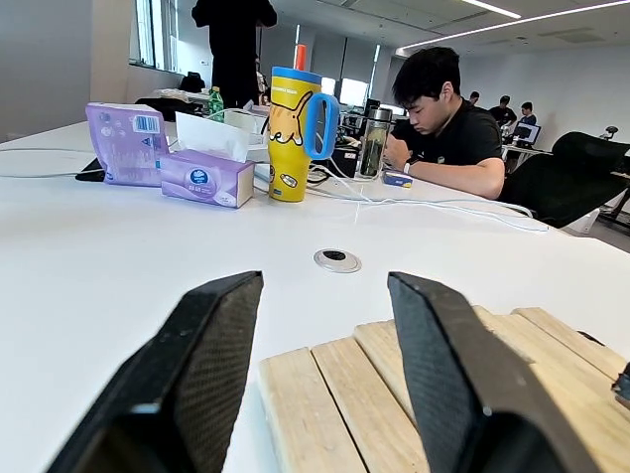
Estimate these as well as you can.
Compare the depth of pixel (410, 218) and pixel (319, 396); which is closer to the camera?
pixel (319, 396)

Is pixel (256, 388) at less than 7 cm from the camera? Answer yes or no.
No

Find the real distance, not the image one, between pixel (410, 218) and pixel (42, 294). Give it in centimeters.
53.7

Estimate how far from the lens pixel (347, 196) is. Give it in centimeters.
66.1

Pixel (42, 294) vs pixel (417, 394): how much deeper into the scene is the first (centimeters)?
16.3

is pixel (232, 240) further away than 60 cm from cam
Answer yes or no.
No

